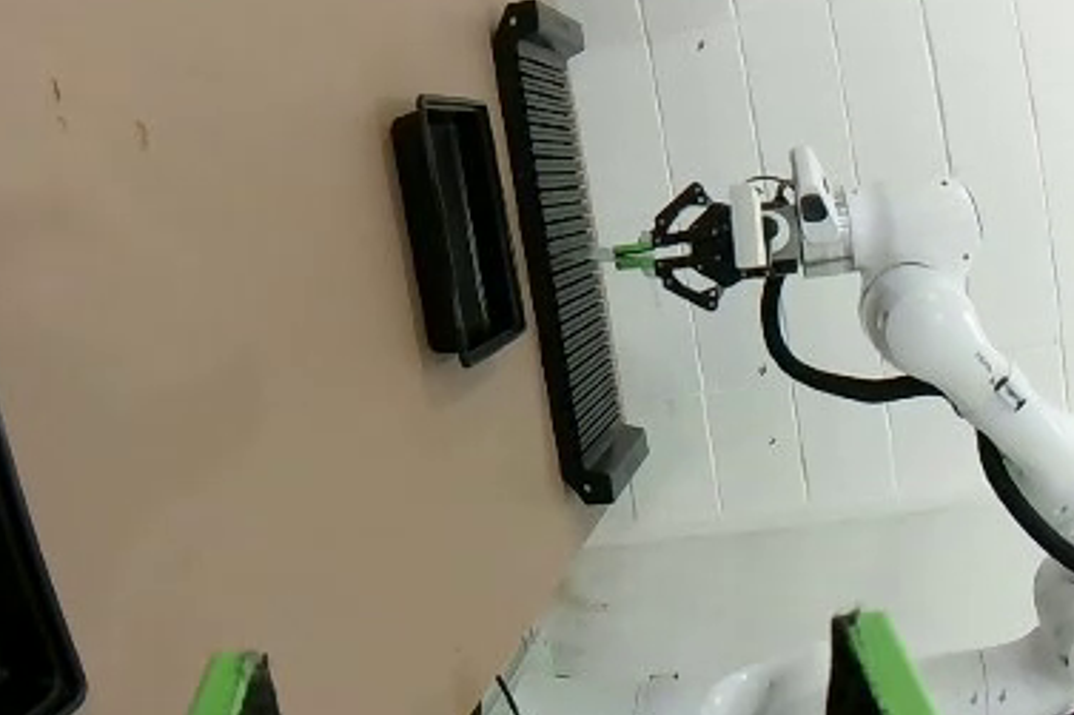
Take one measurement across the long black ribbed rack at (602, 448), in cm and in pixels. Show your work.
True size ≈ 47.3 cm
Opposite edges: (530, 0), (609, 501)
Size in pixels = √((609 - 530)² + (501 - 0)²) = 507 px
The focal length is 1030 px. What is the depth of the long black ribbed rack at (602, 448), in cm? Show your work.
Depth = focal length × true size / size in pixels = 1030 × 47.3 / 507 = 96.1 cm
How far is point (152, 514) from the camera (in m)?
0.403
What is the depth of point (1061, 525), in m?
0.835
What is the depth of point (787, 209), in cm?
92.7
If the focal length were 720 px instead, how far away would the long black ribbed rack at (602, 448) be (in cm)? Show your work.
Depth = focal length × true size / size in pixels = 720 × 47.3 / 507 = 67.2 cm
